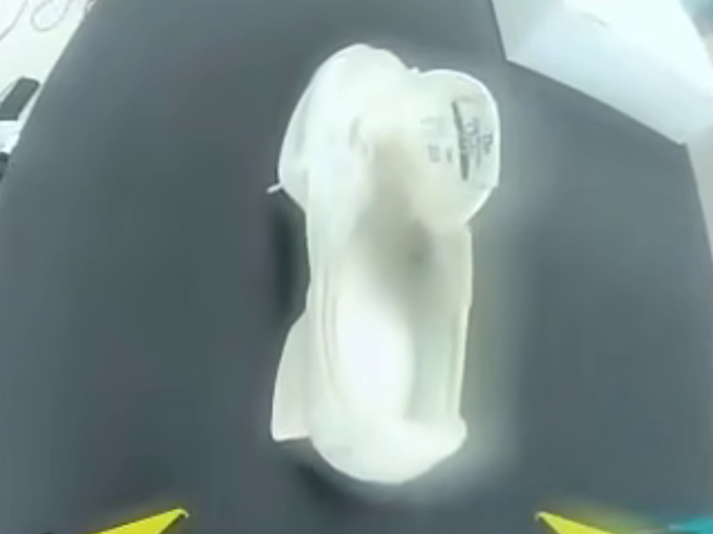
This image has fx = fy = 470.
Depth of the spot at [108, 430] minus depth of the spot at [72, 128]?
-2.0 inches.
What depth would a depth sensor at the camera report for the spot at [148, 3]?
13.6 inches.
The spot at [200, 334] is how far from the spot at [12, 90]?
51.0 inches.
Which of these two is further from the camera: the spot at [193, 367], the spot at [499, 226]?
The spot at [499, 226].
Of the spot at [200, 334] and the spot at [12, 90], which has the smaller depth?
The spot at [200, 334].
